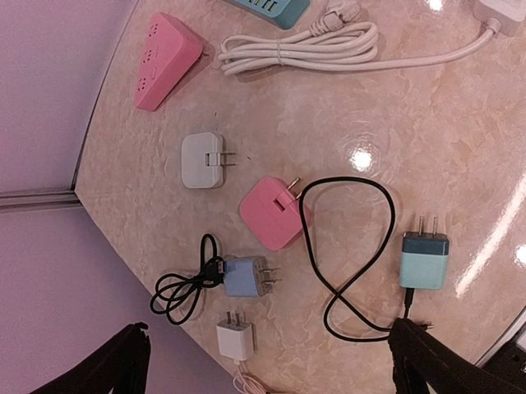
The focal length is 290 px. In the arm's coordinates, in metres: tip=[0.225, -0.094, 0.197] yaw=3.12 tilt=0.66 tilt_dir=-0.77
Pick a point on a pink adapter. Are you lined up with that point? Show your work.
Pink adapter: at (269, 209)
Where the gripper would land if lowered straight down: (365, 245)
Gap right in the picture ~ -0.094 m
Gap up in the picture ~ 0.034 m
Picture right, in the arm's axes = (cos(yaw), sin(yaw)) = (cos(3.12), sin(3.12)) = (-1.000, 0.022)
Picture up, in the arm's axes = (-sin(yaw), cos(yaw)) = (-0.022, -1.000)
Move = gap right * picture right + gap up * picture up = -0.094 * (-1.000, 0.022) + 0.034 * (-0.022, -1.000) = (0.093, -0.036) m
Goal = tip + move = (0.225, -0.094) + (0.093, -0.036) = (0.318, -0.130) m
Distance to move = sqrt(0.093**2 + (-0.036)**2) = 0.100 m
Lined up (within 0.02 m)? 0.100 >= 0.02, so no
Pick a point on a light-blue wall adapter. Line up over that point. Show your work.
Light-blue wall adapter: at (247, 278)
Where the gripper would land if lowered straight down: (365, 245)
Gap right in the picture ~ -0.116 m
Gap up in the picture ~ -0.038 m
Picture right, in the arm's axes = (cos(yaw), sin(yaw)) = (cos(3.12), sin(3.12)) = (-1.000, 0.022)
Picture up, in the arm's axes = (-sin(yaw), cos(yaw)) = (-0.022, -1.000)
Move = gap right * picture right + gap up * picture up = -0.116 * (-1.000, 0.022) + (-0.038) * (-0.022, -1.000) = (0.117, 0.035) m
Goal = tip + move = (0.225, -0.094) + (0.117, 0.035) = (0.342, -0.059) m
Distance to move = sqrt(0.117**2 + 0.035**2) = 0.122 m
Lined up already (within 0.02 m)? 0.122 >= 0.02, so no
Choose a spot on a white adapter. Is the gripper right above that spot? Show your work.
White adapter: at (203, 158)
Where the gripper would land if lowered straight down: (365, 245)
Gap right in the picture ~ -0.178 m
Gap up in the picture ~ 0.093 m
Picture right, in the arm's axes = (cos(yaw), sin(yaw)) = (cos(3.12), sin(3.12)) = (-1.000, 0.022)
Picture up, in the arm's axes = (-sin(yaw), cos(yaw)) = (-0.022, -1.000)
Move = gap right * picture right + gap up * picture up = -0.178 * (-1.000, 0.022) + 0.093 * (-0.022, -1.000) = (0.176, -0.097) m
Goal = tip + move = (0.225, -0.094) + (0.176, -0.097) = (0.401, -0.191) m
Distance to move = sqrt(0.176**2 + (-0.097)**2) = 0.201 m
Lined up (within 0.02 m)? 0.201 >= 0.02, so no
